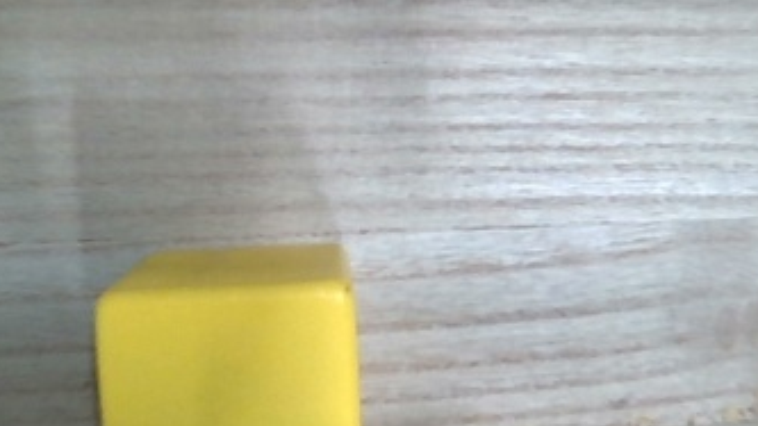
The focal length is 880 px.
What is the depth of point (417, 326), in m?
0.222
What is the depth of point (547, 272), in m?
0.223
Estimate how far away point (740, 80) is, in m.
0.222
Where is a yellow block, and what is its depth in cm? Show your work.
Pixel: (228, 345)
Opposite edges: (102, 397), (359, 384)
Apparent size = sqrt((359 - 102)**2 + (397 - 384)**2) = 257 px
True size ~ 4.8 cm
Distance = focal length * true size / apparent size = 880 * 4.8 / 257 = 16.4 cm
